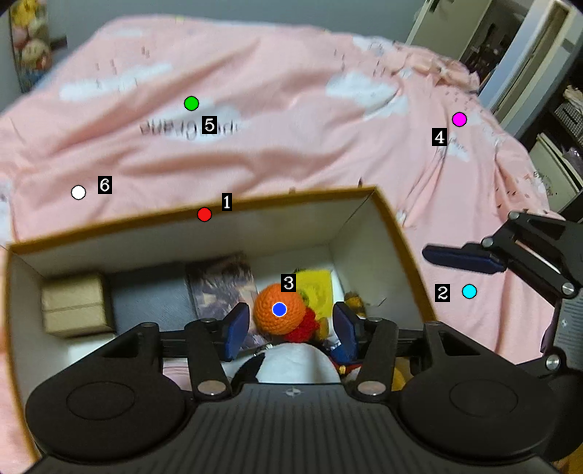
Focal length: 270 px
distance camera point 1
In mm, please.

176 mm

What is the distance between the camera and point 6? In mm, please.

240 mm

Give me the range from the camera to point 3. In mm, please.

209 mm

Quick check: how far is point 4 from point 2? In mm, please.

657 mm

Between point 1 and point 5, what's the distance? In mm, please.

269 mm

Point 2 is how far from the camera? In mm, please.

246 mm

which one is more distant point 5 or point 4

point 4

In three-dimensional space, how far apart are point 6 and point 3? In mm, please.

266 mm

